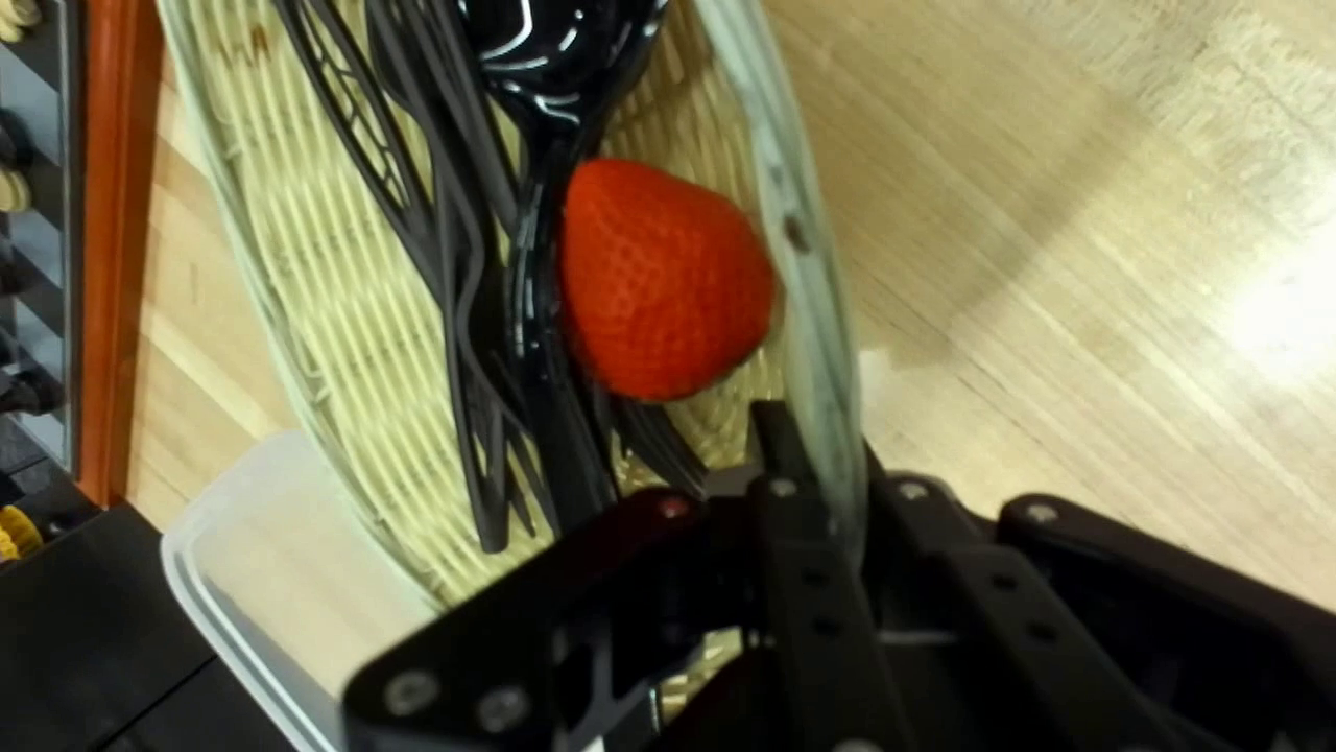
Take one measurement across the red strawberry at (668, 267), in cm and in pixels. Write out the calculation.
Real size ≈ 4.8 cm
Opposite edges: (663, 402), (673, 175)
Size in pixels = √((673 − 663)² + (402 − 175)²) = 227 px
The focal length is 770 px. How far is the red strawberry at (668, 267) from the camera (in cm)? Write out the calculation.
Distance from the camera = focal length × real size / size in pixels = 770 × 4.8 / 227 = 16.3 cm
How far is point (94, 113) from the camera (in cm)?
32.5
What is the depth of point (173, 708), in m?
1.910
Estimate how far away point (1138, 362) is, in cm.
20.5
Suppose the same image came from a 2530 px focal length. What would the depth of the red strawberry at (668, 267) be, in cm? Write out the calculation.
Distance from the camera = focal length × real size / size in pixels = 2530 × 4.8 / 227 = 53.5 cm
